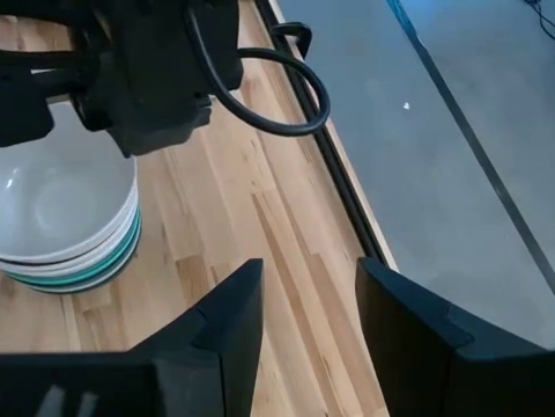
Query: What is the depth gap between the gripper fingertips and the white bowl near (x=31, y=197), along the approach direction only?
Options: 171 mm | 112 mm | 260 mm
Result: 260 mm
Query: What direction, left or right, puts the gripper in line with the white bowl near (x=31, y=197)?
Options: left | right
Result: left
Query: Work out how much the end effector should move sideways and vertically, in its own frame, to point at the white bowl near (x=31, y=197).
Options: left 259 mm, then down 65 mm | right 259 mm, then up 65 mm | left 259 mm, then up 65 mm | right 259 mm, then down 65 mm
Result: left 259 mm, then down 65 mm
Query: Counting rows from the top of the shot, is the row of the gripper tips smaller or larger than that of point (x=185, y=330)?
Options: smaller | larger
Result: smaller
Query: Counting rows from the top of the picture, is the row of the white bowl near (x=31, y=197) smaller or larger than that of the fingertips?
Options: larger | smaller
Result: smaller
